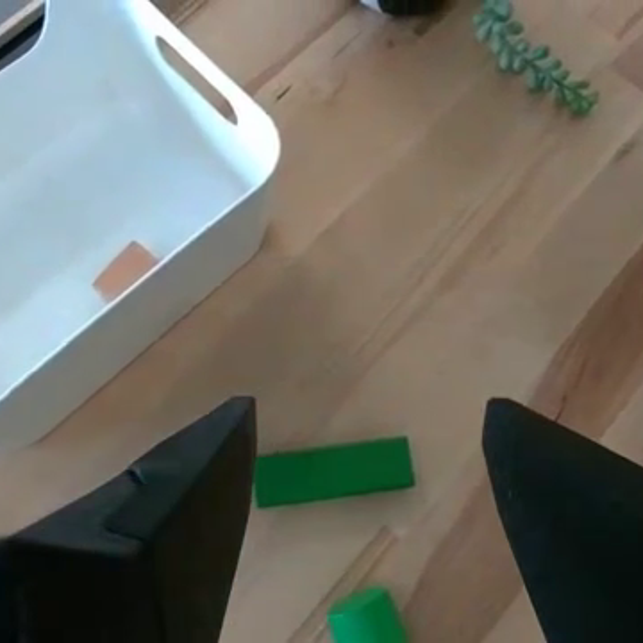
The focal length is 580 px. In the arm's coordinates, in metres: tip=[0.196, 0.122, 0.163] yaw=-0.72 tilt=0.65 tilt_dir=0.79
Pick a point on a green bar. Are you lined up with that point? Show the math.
Green bar: at (361, 467)
Going straight down, the gripper lands at: (334, 472)
Gap right in the picture ≈ 0.013 m
Gap up in the picture ≈ 0.002 m
Picture right, in the arm's axes = (cos(yaw), sin(yaw)) = (cos(-0.72), sin(-0.72)) = (0.752, -0.659)
Picture up, in the arm's axes = (-sin(yaw), cos(yaw)) = (0.659, 0.752)
Move = gap right * picture right + gap up * picture up = 0.013 * (0.752, -0.659) + 0.002 * (0.659, 0.752) = (0.011, -0.007) m
Target = tip + move = (0.196, 0.122) + (0.011, -0.007) = (0.207, 0.115) m
Length of the move = sqrt(0.011^2 + (-0.007)^2) = 0.013 m
Lined up (within 0.02 m)? 0.013 < 0.02, so yes
